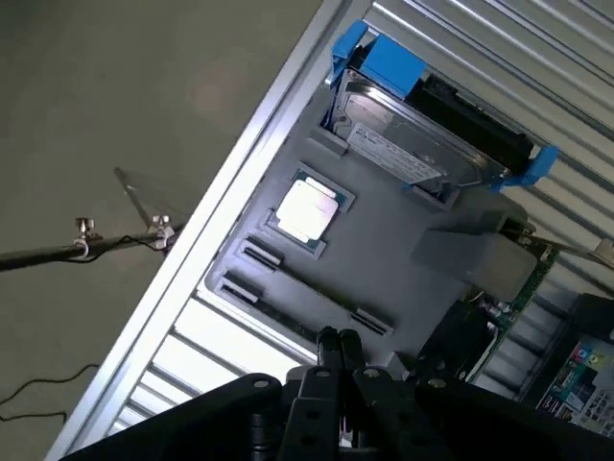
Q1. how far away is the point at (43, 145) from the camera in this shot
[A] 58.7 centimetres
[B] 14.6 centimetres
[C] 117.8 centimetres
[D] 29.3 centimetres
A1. [C]

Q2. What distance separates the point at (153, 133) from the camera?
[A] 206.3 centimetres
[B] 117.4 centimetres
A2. [B]

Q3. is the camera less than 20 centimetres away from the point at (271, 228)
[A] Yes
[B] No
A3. [B]

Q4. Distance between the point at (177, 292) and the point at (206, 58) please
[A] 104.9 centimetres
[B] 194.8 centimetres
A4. [A]

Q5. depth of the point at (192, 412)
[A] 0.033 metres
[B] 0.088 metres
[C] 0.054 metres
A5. [B]

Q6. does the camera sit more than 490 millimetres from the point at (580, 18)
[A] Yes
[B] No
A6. [B]

